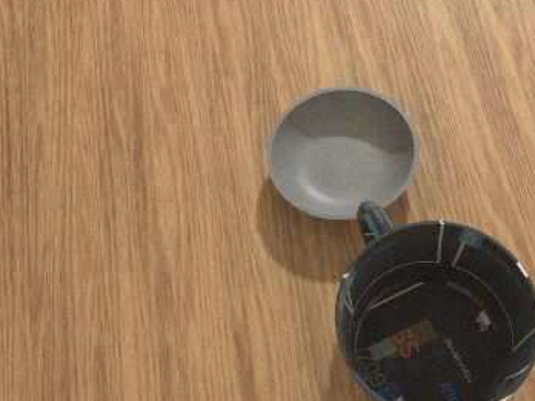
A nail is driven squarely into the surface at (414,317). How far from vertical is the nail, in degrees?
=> approximately 0 deg
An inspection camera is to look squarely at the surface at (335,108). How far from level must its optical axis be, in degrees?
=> approximately 44 deg
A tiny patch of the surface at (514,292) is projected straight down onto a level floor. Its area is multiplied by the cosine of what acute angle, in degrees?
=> approximately 87 deg
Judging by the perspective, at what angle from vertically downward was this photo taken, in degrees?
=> approximately 27 deg
